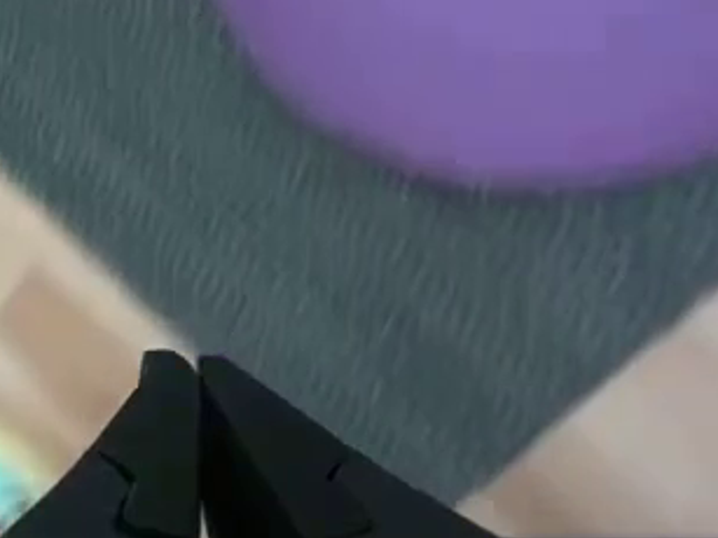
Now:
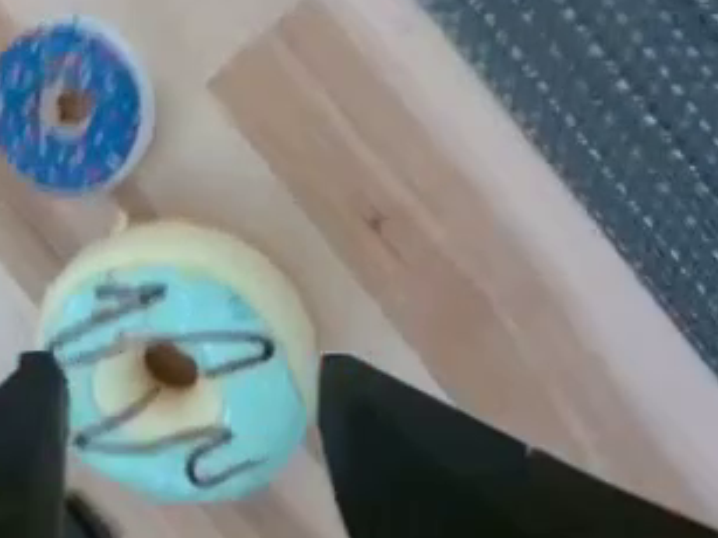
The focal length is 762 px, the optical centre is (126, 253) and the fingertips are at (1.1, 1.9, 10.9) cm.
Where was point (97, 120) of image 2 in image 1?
out of view
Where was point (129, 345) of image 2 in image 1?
out of view
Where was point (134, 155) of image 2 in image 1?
out of view
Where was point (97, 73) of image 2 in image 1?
out of view
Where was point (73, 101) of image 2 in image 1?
out of view
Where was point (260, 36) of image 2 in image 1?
[10, 295]
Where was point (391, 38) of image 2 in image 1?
[78, 288]
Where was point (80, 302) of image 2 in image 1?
out of view
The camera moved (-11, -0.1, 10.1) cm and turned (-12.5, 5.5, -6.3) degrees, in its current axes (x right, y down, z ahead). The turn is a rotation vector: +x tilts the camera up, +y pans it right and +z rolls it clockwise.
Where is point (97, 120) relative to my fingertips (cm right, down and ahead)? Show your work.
In image 1: out of view, so can't triangulate
Depth ≈ 20.1 cm
Right of the camera = (x - centre x) · depth / focal length = (97 - 126) · 20.1 / 762 = -0.8 cm
Down from the camera = (y - centre y) · depth / focal length = (120 - 253) · 20.1 / 762 = -3.5 cm
From the fingertips = (right, down, depth) - fingertips = (-0.8, -3.5, 20.1) - (1.1, 1.9, 10.9) = (-1.9, -5.4, 9.2) cm
Between the fingers? no
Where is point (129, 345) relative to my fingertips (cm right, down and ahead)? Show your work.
In image 1: out of view, so can't triangulate
Depth ≈ 20.5 cm
Right of the camera = (x - centre x) · depth / focal length = (129 - 126) · 20.5 / 762 = 0.1 cm
Down from the camera = (y - centre y) · depth / focal length = (345 - 253) · 20.5 / 762 = 2.5 cm
From the fingertips = (right, down, depth) - fingertips = (0.1, 2.5, 20.5) - (1.1, 1.9, 10.9) = (-1.0, 0.6, 9.6) cm
Between the fingers? no
